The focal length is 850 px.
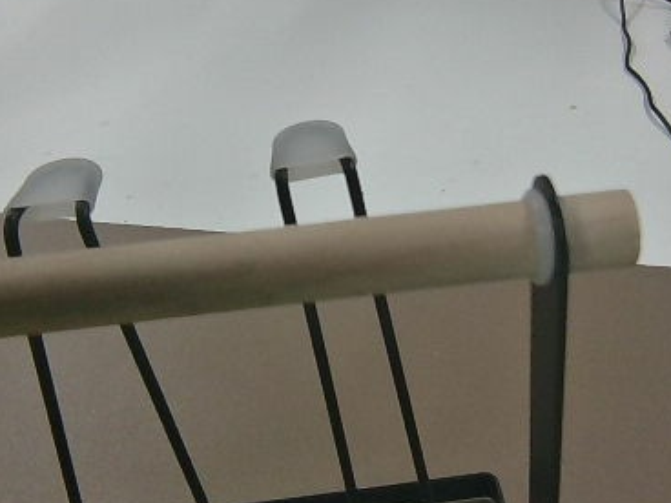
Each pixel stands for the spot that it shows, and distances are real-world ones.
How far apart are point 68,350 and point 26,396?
0.093 ft

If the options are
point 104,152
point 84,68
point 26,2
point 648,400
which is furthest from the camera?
point 26,2

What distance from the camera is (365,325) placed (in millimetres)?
378

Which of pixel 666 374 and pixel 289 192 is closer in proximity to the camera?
pixel 289 192

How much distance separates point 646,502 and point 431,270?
0.640ft

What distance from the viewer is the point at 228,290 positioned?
0.147m

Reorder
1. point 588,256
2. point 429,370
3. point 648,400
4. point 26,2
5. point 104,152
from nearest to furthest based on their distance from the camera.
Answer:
point 588,256 < point 648,400 < point 429,370 < point 104,152 < point 26,2

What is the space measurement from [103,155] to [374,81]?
24.6 cm

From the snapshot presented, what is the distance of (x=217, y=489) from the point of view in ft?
1.051

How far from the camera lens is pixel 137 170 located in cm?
69.6

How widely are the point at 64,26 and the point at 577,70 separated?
0.552 m

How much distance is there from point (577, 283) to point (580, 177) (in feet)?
0.832

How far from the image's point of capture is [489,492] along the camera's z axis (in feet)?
0.989

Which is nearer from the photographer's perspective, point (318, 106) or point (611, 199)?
point (611, 199)

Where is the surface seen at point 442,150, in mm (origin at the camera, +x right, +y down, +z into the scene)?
(84, -80, 667)

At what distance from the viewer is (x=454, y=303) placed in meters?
0.381

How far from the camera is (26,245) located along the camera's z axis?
1.505 feet

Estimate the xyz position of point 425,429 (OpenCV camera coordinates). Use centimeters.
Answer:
(3.5, 6.9, 32.9)

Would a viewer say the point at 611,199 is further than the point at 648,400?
No

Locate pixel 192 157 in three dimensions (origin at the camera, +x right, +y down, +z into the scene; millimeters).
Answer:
(-117, -77, 700)

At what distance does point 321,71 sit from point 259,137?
0.382ft

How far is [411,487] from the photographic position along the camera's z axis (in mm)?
299

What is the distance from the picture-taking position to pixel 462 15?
0.848 metres
